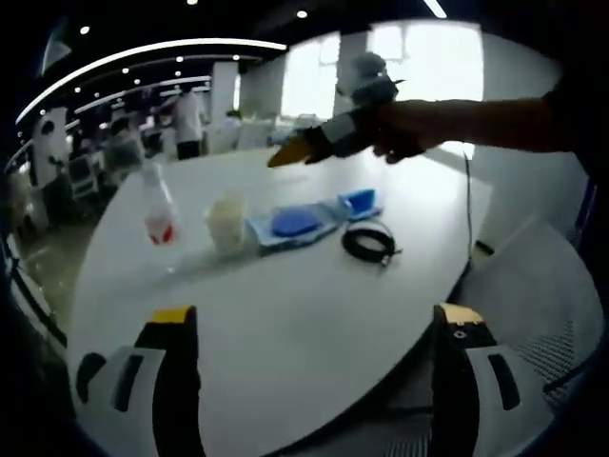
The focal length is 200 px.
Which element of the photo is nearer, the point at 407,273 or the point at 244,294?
the point at 244,294

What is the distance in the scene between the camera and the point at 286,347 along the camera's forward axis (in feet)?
0.674

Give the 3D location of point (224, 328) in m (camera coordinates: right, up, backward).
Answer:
(-0.112, -0.131, -0.212)

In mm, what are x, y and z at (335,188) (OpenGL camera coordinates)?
(71, 114, -652)

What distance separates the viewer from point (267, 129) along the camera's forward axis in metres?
1.765

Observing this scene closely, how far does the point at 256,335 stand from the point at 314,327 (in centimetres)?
7.3

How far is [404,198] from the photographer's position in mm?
651

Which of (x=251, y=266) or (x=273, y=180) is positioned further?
(x=273, y=180)

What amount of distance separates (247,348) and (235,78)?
20.047ft

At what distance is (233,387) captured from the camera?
15.0 cm

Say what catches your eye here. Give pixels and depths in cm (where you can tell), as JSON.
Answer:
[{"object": "small blue packet", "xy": [359, 200], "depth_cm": 51.8}, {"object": "blue wipes packet", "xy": [293, 224], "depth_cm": 41.4}, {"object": "black cable coil", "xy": [368, 242]}, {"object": "clear water bottle", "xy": [158, 211]}, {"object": "mesh chair", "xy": [533, 314]}, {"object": "white table", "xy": [285, 305], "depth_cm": 26.0}]

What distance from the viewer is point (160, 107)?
218.0 centimetres

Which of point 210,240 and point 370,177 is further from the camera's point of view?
point 370,177

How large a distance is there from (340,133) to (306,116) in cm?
311.2

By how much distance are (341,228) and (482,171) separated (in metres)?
2.205

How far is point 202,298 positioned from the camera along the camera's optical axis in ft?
0.800

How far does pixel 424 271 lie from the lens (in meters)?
0.335

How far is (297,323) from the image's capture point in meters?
0.236
